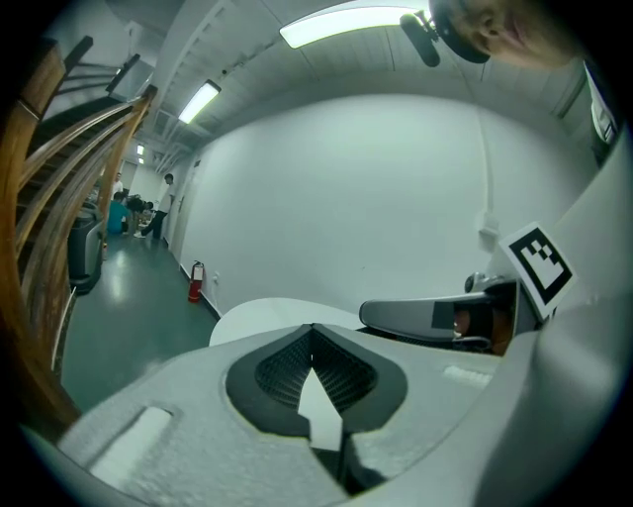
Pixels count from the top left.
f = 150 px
Guess how far point <204, 317> is from the lens. Answer in a sentence.
The distance from the camera to point <204, 317> comes out to 121.6 centimeters.
From where this photo was taken, how far away is the fire extinguisher at <195, 282>? Answer in a sentence.
The z-distance from the camera to the fire extinguisher at <195, 282> is 130.8 centimeters.
In this picture, how far from the camera is point <260, 219>? Answer in a sentence.
The camera sees point <260, 219> at a depth of 103.6 centimeters.
What is the depth value of point <290, 187>? Answer in a sentence.
The distance between the lens and point <290, 187> is 93.7 centimeters.
Say whether point <321, 122> sits closer to the lens than point <225, 235> does. Write 1 for yes and 0 for no.
1
Can you see whether point <258, 131> or point <263, 233> is farther from the camera? Answer in a sentence.
Out of point <258, 131> and point <263, 233>, the one further from the camera is point <258, 131>.
Tell me the distance between the fire extinguisher at <195, 282> and point <225, 235>. Answer in a sentence.
As the crow flies, the fire extinguisher at <195, 282> to point <225, 235> is 64.7 centimeters.
